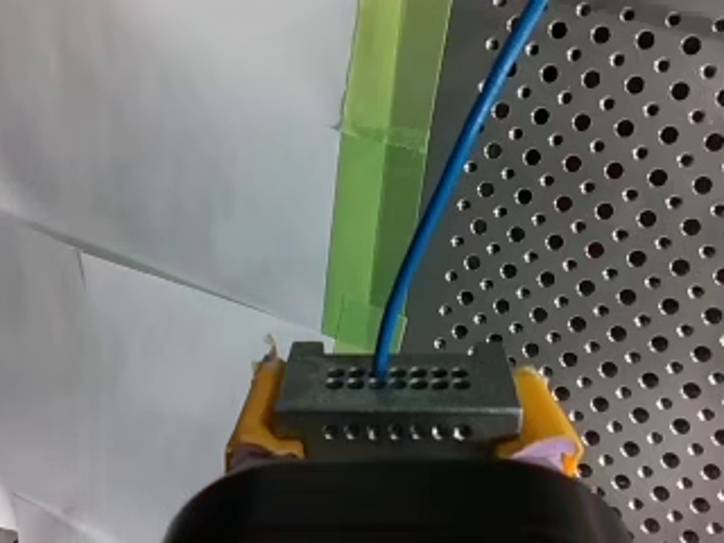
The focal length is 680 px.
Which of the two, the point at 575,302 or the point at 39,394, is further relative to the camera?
the point at 39,394

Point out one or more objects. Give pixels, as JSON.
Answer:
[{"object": "blue cable", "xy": [449, 179]}, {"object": "connector", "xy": [399, 397]}]

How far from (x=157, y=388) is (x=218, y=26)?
0.806ft

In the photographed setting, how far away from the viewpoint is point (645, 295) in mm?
336

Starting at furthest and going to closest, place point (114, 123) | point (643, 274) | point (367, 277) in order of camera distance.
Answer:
point (114, 123) → point (367, 277) → point (643, 274)

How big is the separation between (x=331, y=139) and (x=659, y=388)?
0.22 m

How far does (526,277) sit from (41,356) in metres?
0.37

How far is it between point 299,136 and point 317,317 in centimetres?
10.7

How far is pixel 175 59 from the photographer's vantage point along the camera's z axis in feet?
1.36

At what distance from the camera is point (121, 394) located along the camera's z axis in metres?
0.50

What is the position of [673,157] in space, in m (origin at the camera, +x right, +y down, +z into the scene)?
(0.147, -0.054, 0.319)

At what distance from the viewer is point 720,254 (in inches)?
12.57

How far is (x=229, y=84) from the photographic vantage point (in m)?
0.40

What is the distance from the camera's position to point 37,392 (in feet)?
1.76

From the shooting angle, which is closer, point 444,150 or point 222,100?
point 444,150

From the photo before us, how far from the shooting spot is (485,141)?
13.82 inches

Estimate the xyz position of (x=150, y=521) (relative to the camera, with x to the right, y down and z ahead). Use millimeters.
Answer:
(-161, 191, 524)

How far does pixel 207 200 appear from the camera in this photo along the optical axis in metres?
0.43
